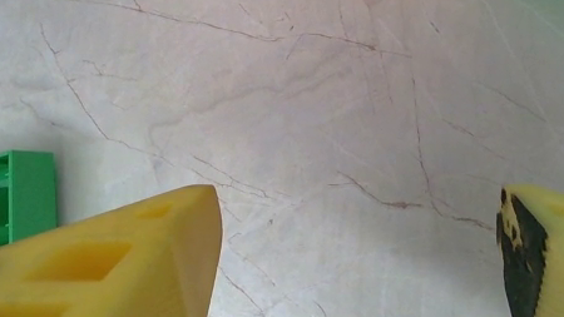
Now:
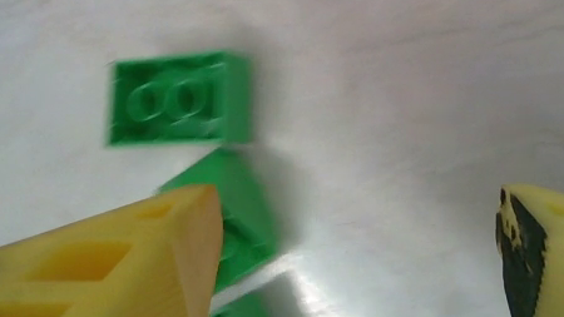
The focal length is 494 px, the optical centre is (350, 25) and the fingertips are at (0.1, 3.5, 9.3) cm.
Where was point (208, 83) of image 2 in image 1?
[3, 186]
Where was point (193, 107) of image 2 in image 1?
out of view
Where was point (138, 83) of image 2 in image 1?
out of view
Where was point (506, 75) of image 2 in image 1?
[298, 126]
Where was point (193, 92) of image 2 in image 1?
out of view
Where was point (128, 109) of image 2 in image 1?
out of view
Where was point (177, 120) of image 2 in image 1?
out of view
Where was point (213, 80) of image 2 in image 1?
[8, 183]
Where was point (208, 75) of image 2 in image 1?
[5, 178]
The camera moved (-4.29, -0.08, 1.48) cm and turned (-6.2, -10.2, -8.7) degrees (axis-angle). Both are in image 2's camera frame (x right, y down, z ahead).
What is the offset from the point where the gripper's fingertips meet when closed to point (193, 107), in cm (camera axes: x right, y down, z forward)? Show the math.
Same point in image 1: out of view, so can't triangulate
Estimated depth: about 17.8 cm
Right of the camera = (x - centre x) * depth / focal length = (193 - 350) * 17.8 / 494 = -5.7 cm
Down from the camera = (y - centre y) * depth / focal length = (107 - 25) * 17.8 / 494 = 3.0 cm
From the fingertips = (right, down, depth) - fingertips = (-5.7, 3.0, 17.8) - (0.1, 3.5, 9.3) = (-5.8, -0.5, 8.5) cm
Would closing now pinch that exact spot? no
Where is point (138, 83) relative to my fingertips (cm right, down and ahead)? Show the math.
Same point in image 1: out of view, so can't triangulate
Estimated depth: about 18.3 cm
Right of the camera = (x - centre x) * depth / focal length = (138 - 350) * 18.3 / 494 = -7.9 cm
Down from the camera = (y - centre y) * depth / focal length = (83 - 25) * 18.3 / 494 = 2.1 cm
From the fingertips = (right, down, depth) - fingertips = (-7.9, 2.1, 18.3) - (0.1, 3.5, 9.3) = (-8.0, -1.4, 9.0) cm
Would closing now pinch that exact spot? no
